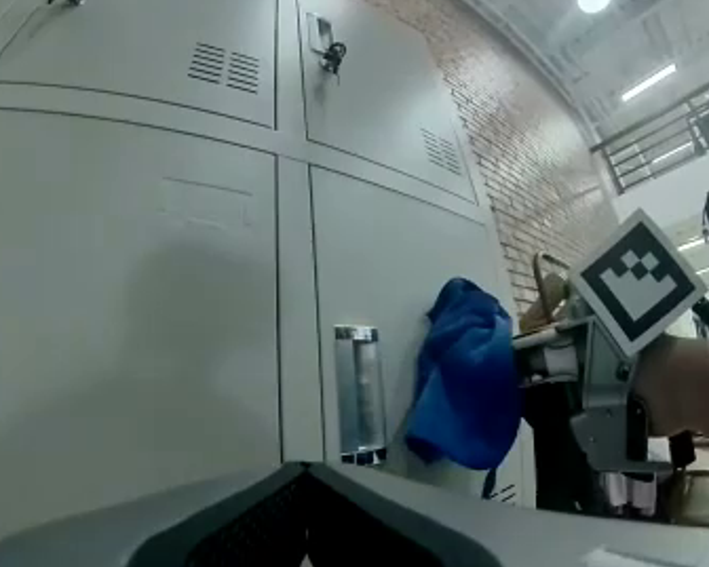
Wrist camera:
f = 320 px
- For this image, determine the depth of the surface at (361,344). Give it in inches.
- It's roughly 9.7 inches from the lens.
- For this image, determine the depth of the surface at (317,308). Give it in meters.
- 0.235 meters or so.
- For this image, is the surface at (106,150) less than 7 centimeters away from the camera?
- no
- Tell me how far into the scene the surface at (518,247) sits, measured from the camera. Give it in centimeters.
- Its depth is about 186.4 centimeters.
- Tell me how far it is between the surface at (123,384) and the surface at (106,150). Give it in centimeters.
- 16.6 centimeters or so.
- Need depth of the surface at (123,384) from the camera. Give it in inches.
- It's roughly 5.7 inches from the lens.
